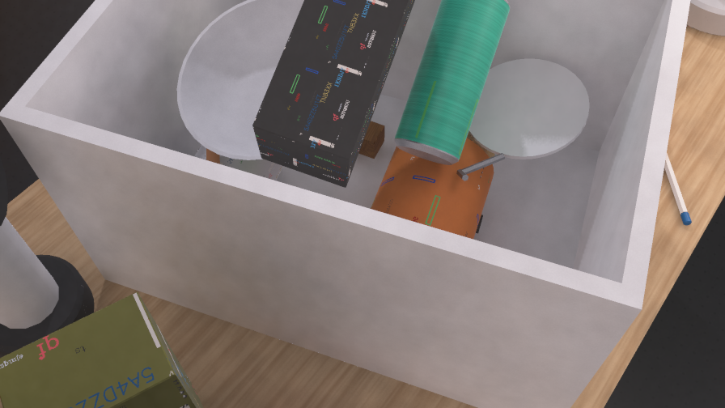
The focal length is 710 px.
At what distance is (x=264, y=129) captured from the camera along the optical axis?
448 mm

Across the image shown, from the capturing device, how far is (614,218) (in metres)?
0.474

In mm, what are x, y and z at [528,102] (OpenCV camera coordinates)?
(140, -85, 598)

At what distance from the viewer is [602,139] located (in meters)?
0.689

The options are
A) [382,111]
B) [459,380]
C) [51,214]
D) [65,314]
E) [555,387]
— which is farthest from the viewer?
[382,111]

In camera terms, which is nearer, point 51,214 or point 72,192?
point 72,192

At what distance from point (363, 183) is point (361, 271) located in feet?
0.805

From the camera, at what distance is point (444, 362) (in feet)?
1.692

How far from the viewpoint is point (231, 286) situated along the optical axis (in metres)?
0.541

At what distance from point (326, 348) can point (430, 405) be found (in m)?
0.095

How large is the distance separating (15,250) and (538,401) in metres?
0.392

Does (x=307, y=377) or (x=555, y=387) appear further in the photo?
(x=307, y=377)

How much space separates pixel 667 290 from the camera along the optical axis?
0.622 metres

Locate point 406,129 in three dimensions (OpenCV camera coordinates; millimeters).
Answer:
(33, -57, 539)

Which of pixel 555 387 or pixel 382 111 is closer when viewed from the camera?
pixel 555 387

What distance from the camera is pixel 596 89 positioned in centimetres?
64.2

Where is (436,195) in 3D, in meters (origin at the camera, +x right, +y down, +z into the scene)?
(0.058, -0.007, 0.561)

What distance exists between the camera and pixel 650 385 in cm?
133.3

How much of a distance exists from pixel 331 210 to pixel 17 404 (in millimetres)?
205

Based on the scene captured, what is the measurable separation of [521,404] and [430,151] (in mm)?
200

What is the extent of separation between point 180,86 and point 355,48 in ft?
0.575

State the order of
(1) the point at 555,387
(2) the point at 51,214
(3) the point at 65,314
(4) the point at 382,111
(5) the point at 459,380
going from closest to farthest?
(1) the point at 555,387
(5) the point at 459,380
(3) the point at 65,314
(2) the point at 51,214
(4) the point at 382,111

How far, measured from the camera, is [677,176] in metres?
0.690
